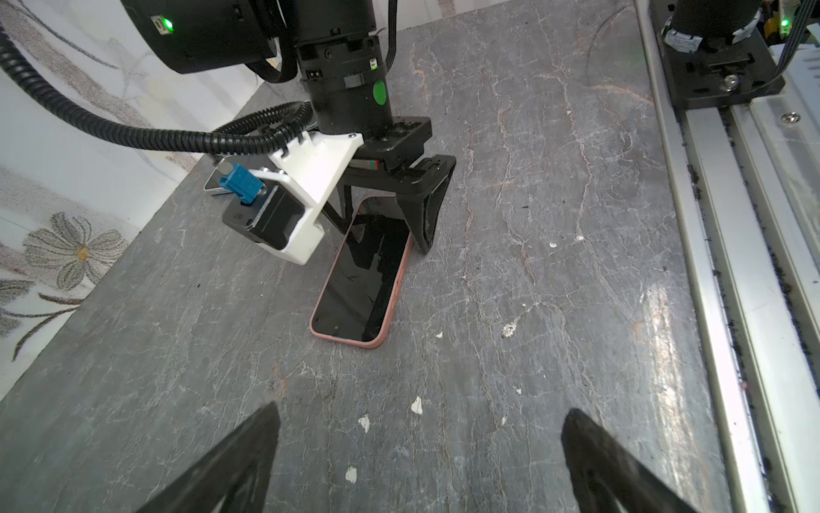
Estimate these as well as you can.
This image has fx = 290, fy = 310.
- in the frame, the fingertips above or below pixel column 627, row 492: above
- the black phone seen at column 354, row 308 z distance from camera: 25 cm
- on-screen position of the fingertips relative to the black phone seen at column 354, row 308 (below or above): below
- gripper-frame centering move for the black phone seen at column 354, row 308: 5 cm to the left and 7 cm down
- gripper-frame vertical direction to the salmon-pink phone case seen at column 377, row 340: down
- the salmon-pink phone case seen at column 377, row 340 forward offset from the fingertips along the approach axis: 12 cm
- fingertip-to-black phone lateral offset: 5 cm to the left
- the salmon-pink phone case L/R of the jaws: left
